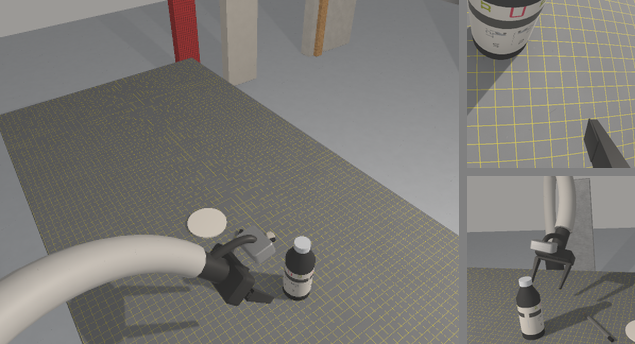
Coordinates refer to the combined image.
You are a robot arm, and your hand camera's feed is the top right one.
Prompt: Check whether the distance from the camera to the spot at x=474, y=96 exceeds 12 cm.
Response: yes

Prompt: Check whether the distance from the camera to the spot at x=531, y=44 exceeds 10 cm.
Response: yes

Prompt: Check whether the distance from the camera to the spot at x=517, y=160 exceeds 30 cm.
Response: no

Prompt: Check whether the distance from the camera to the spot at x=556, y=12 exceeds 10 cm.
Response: yes

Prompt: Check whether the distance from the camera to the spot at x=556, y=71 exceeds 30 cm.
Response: no

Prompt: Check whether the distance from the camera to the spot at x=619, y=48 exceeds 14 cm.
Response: yes

